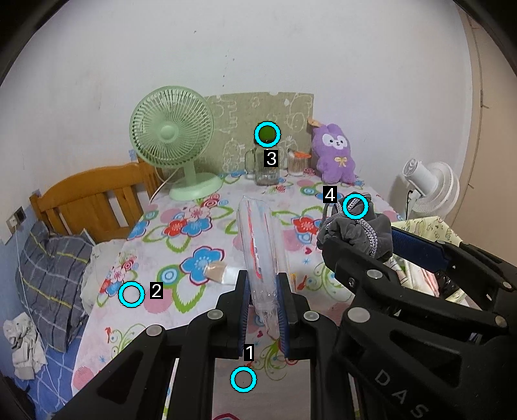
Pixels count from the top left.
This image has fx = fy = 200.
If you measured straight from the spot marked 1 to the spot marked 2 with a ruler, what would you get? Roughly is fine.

239 millimetres

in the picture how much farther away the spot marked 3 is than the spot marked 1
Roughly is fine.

328 millimetres

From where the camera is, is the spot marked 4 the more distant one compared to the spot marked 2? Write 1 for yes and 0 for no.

0

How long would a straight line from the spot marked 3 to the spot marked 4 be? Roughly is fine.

455 millimetres

